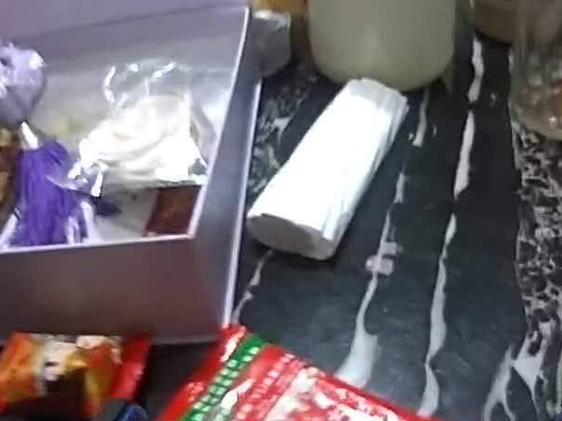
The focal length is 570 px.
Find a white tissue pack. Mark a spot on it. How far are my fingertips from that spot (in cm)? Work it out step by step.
Where the fingertips would meet: at (356, 400), depth ≈ 12.9 cm
White tissue pack: at (332, 182), depth ≈ 27.5 cm
Ahead = object depth − fingertip depth = 27.5 − 12.9 = 14.6 cm
Right of the fingertips ≈ -1.0 cm
Down from the fingertips ≈ -6.6 cm
Distance = √(ahead² + right² + down²) = √(14.6² + (-1.0)² + (-6.6)²) = 16.1 cm
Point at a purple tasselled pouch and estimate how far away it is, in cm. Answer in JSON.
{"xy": [8, 80], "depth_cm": 28.4}
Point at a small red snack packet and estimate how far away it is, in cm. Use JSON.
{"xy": [59, 372], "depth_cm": 18.4}
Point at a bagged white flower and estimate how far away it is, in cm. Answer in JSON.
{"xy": [147, 131], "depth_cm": 26.8}
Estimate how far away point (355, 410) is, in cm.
19.7
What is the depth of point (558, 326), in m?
0.232
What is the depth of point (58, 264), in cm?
19.7
